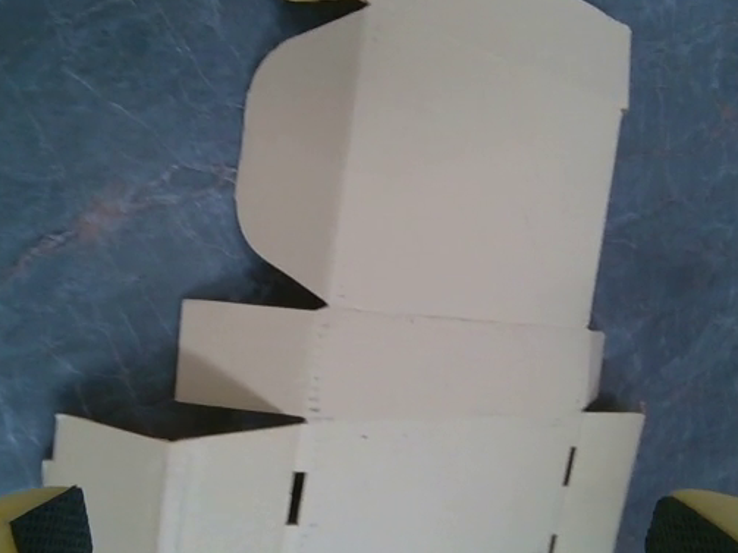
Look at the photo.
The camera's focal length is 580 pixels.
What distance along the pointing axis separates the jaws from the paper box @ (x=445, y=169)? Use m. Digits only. 0.147
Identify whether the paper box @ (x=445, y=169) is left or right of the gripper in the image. right
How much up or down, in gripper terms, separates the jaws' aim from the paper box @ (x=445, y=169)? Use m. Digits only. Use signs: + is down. -0.023
